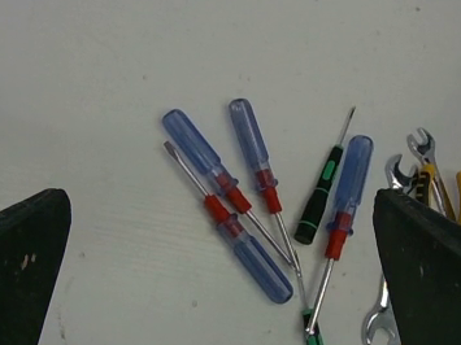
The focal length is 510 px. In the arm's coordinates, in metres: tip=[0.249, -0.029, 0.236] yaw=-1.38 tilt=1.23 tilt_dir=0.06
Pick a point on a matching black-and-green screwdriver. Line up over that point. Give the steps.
Matching black-and-green screwdriver: pixel (316, 206)
Where the gripper would land: (121, 266)
Gap right in the picture: about 0.158 m
Gap up in the picture: about 0.052 m
Picture right, in the arm's axes = (cos(yaw), sin(yaw)) = (cos(-1.38), sin(-1.38)) = (0.190, -0.982)
Picture up, in the arm's axes = (-sin(yaw), cos(yaw)) = (0.982, 0.190)
Move = gap right * picture right + gap up * picture up = 0.158 * (0.190, -0.982) + 0.052 * (0.982, 0.190) = (0.081, -0.145) m
Goal = tip + move = (0.249, -0.029) + (0.081, -0.145) = (0.330, -0.174) m
Length of the move = sqrt(0.081^2 + (-0.145)^2) = 0.166 m
Lined up before moving (within 0.02 m)? 0.166 >= 0.02, so no
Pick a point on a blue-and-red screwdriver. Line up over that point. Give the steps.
Blue-and-red screwdriver: pixel (359, 152)
Where the gripper would land: (121, 266)
Gap right in the picture: about 0.204 m
Gap up in the picture: about 0.105 m
Picture right, in the arm's axes = (cos(yaw), sin(yaw)) = (cos(-1.38), sin(-1.38)) = (0.190, -0.982)
Picture up, in the arm's axes = (-sin(yaw), cos(yaw)) = (0.982, 0.190)
Move = gap right * picture right + gap up * picture up = 0.204 * (0.190, -0.982) + 0.105 * (0.982, 0.190) = (0.142, -0.180) m
Goal = tip + move = (0.249, -0.029) + (0.142, -0.180) = (0.391, -0.209) m
Length of the move = sqrt(0.142^2 + (-0.180)^2) = 0.229 m
Lined up before moving (within 0.02 m)? 0.229 >= 0.02, so no
